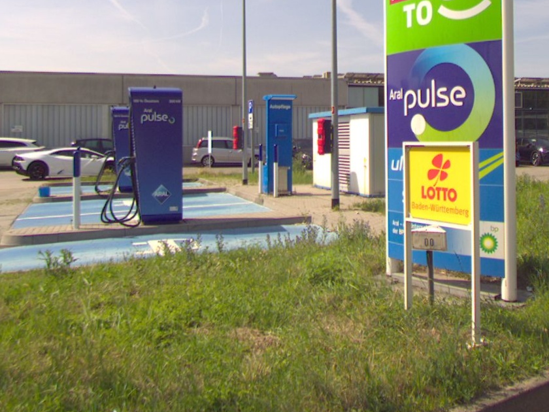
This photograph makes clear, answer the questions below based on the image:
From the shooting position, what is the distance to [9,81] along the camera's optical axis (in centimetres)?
3238

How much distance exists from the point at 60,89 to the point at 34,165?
9.61 metres

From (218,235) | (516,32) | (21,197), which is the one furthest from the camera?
(21,197)

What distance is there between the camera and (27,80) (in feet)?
107

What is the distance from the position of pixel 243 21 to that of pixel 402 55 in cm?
1288

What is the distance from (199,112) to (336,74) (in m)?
23.9

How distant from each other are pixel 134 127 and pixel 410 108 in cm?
581

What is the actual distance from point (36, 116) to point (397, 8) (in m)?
30.2

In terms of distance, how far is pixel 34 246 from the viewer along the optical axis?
32.9 feet

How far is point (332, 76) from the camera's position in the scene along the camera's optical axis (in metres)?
11.7

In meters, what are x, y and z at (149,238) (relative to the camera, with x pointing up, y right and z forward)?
(-0.46, -1.90, 10.17)

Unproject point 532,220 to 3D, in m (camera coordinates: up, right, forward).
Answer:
(-0.19, 3.47, 8.66)

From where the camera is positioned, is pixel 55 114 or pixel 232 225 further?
pixel 55 114

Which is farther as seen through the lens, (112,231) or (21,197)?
(21,197)

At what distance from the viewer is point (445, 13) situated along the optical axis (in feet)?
18.0

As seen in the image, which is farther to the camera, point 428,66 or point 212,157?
point 212,157

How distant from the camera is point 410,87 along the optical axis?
587 cm

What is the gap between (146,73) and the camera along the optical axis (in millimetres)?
33876

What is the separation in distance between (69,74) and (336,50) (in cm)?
2452

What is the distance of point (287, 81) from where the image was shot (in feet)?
117

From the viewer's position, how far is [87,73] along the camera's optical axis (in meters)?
33.2

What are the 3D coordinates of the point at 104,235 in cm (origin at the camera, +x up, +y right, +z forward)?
(-43, -266, 1048)

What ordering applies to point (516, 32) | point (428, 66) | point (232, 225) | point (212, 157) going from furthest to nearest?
point (212, 157), point (232, 225), point (428, 66), point (516, 32)
